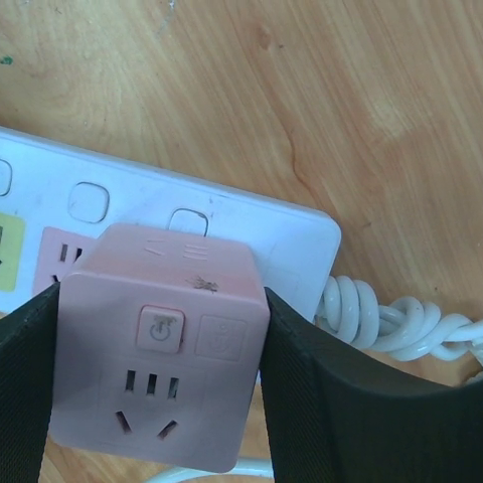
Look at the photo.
Is the pink plug narrow enough to fit in a gripper that opens to 2.5 cm? (Y/N)
Answer:
N
Horizontally speaking, does the pink plug need to move left or right to be in the middle of the image?
Answer:
right
